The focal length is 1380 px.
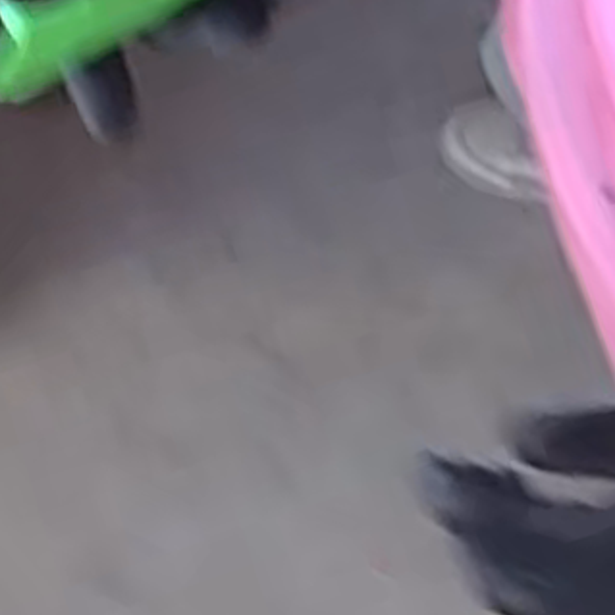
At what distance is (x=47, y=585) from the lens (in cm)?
131.5

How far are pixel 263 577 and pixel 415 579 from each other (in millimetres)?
143

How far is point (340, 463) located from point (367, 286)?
173 mm

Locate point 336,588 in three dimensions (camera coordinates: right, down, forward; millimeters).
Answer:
(27, 263, 1320)

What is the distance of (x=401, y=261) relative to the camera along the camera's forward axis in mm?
1361

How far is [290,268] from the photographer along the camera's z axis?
1358mm

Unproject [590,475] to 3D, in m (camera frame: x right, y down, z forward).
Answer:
(0.093, 0.054, 0.455)

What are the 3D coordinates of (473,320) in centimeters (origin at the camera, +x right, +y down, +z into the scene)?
(16.2, 1.3, 135.0)

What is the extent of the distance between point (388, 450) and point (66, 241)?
0.367m

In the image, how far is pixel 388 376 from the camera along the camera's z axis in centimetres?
134.1

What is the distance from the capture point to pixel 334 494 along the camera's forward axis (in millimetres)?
1327

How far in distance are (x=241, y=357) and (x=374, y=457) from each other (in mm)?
159

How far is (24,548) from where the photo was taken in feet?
4.305

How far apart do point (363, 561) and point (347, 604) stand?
4.1 cm

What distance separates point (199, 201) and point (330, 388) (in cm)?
22.3

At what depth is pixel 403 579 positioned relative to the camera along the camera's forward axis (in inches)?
51.75

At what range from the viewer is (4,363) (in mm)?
1306

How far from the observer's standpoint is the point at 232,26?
0.419 m
